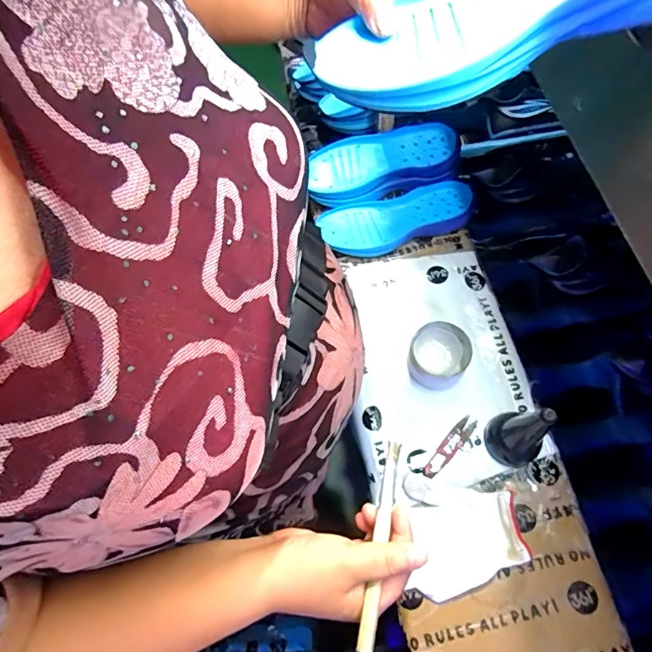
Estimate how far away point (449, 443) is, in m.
0.587
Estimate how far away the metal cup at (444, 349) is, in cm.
62.2
